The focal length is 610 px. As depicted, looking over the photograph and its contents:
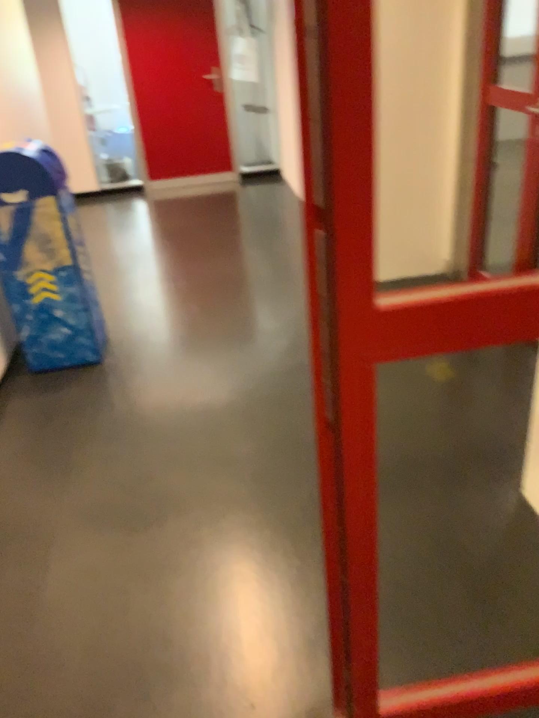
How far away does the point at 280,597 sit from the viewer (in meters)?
1.76

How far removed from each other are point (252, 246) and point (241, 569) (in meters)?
3.17

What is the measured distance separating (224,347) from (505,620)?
192 cm

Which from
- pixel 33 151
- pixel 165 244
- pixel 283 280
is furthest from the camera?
pixel 165 244

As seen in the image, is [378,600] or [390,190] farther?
[390,190]

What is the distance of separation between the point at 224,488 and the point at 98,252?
2.92m

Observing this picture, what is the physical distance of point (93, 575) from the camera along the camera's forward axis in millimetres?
1905

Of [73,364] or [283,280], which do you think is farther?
[283,280]

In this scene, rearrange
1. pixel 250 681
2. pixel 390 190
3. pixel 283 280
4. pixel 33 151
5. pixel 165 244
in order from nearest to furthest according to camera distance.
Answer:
pixel 250 681
pixel 33 151
pixel 390 190
pixel 283 280
pixel 165 244

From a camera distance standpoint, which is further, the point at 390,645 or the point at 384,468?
the point at 384,468

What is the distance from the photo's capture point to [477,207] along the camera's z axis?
10.6 ft

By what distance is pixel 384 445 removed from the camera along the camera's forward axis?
2.38m

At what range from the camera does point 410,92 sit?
3.33m

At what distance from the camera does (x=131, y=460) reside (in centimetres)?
241

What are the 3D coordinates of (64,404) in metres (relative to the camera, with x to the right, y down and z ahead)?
(-0.96, 0.25, 2.84)

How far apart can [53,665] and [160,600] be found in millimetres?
323

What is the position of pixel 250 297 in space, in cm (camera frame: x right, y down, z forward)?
(-11, -33, 374)

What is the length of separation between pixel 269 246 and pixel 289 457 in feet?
8.61

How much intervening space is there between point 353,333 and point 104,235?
4.43m

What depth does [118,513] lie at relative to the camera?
215cm

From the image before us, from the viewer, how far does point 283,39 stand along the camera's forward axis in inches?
30.5

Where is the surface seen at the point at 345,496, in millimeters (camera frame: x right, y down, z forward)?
(139, 262, 1090)

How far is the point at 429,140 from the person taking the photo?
11.3ft
